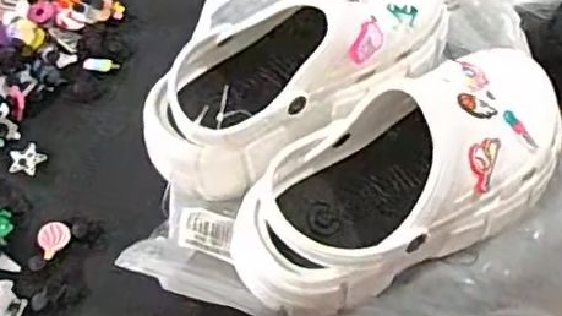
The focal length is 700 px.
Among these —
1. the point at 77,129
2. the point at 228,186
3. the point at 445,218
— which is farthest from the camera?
the point at 77,129

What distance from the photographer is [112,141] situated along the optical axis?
0.553 m

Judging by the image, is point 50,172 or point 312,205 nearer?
point 312,205

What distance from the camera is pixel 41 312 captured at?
1.595 ft

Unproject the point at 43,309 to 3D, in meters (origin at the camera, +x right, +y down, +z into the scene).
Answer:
(-0.165, 0.105, 0.488)

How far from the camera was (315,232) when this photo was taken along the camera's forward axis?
17.98 inches

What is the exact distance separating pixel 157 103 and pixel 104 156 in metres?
0.077

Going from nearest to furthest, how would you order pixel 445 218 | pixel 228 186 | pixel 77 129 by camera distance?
pixel 445 218
pixel 228 186
pixel 77 129

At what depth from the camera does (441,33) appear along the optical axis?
562 millimetres

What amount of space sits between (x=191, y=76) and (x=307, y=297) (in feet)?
0.609

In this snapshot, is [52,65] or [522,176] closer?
[522,176]

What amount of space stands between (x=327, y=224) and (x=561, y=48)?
40.8 centimetres

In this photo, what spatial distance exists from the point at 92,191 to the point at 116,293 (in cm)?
8.3

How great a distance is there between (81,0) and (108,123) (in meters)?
0.136

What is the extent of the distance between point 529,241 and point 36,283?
35.4cm

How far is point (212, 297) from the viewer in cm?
50.4

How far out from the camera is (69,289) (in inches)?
19.56

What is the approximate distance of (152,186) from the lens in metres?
0.531

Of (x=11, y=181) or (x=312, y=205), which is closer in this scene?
(x=312, y=205)

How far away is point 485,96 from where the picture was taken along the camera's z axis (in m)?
0.483

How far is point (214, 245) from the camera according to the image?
0.506 m

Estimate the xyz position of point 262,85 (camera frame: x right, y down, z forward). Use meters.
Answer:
(-0.014, -0.054, 0.520)

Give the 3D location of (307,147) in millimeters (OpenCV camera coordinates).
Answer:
(17, -7, 461)
